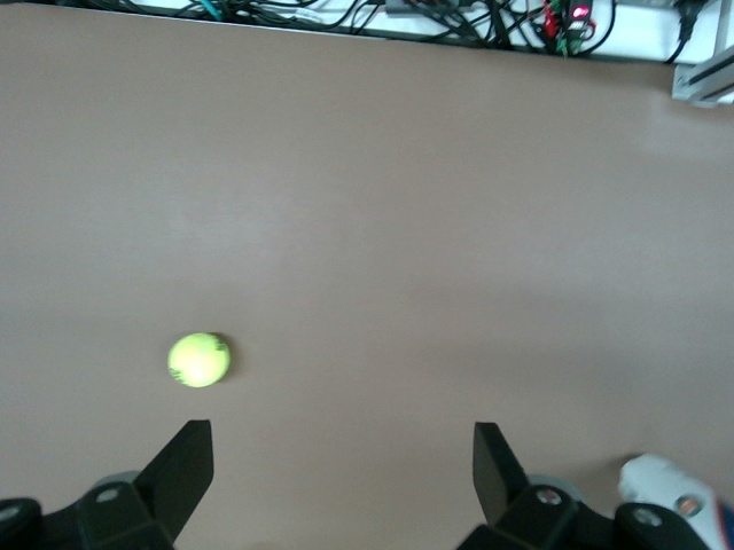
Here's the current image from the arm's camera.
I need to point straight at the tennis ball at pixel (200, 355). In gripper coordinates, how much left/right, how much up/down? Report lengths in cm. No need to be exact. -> left: 20, then down: 6
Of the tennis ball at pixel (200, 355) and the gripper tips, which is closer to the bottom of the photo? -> the gripper tips
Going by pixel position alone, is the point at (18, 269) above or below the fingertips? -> above
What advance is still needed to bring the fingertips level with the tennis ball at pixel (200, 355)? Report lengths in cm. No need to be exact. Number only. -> 37
